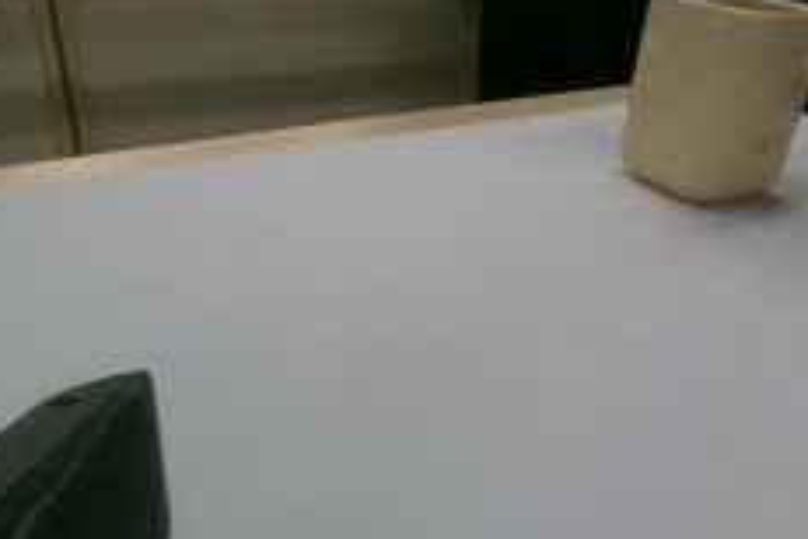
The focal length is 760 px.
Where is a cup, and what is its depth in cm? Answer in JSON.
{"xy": [732, 43], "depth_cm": 40.0}
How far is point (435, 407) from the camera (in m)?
0.265
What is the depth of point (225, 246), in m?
0.356
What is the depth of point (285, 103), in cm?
161.9
